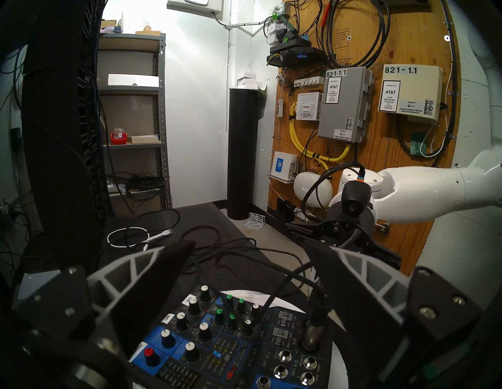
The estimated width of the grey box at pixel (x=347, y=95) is 25 cm.
